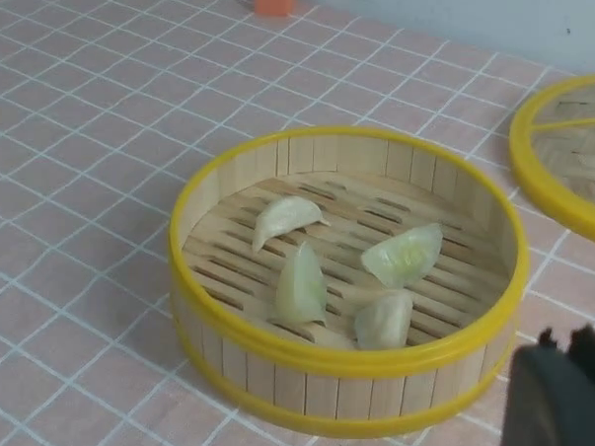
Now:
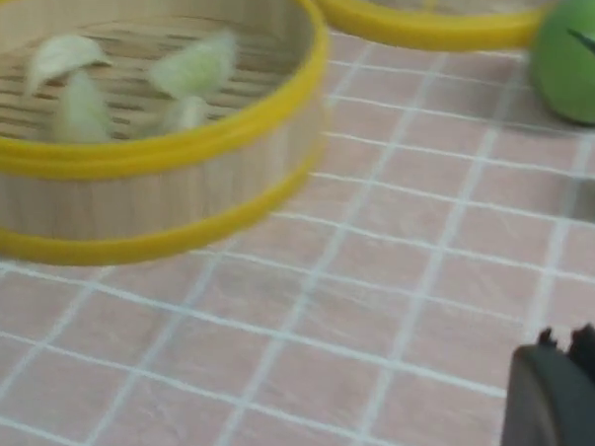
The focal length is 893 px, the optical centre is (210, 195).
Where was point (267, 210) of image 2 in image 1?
[453, 405]
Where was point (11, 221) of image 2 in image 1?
[242, 381]
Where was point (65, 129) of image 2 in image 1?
[290, 305]
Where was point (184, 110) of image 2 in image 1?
[392, 309]
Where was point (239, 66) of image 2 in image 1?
[441, 253]
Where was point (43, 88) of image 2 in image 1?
[270, 241]
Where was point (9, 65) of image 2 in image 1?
[239, 206]
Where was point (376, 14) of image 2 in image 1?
[572, 204]
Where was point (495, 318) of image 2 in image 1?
out of view
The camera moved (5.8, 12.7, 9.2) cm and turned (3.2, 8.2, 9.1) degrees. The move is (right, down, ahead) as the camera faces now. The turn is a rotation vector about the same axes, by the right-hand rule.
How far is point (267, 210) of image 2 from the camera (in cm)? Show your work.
Match in image 1: (453, 405)
Lens distortion: small
Without the rotation = (453, 405) rotated by (-3.2, -8.2, -9.1) degrees = (356, 420)
Disparity in y = 420 - 210 = 210 px
Pixels from centre = 420 - 195 = 225 px
Depth = (focal length · move down - pixels from centre · move ahead) / disparity = (893 · 12.7 - 225 · 9.2) / 210 = (11341.1 - 2070) / 210 = 9271.1 / 210 = 44.1 cm
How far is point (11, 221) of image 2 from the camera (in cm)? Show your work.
Match in image 1: (242, 381)
Lens distortion: small
Without the rotation = (242, 381) rotated by (-3.2, -8.2, -9.1) degrees = (148, 437)
Disparity in y = 437 - 221 = 216 px
Pixels from centre = 437 - 195 = 242 px
Depth = (focal length · move down - pixels from centre · move ahead) / disparity = (893 · 12.7 - 242 · 9.2) / 216 = (11341.1 - 2226.4) / 216 = 9114.7 / 216 = 42.2 cm
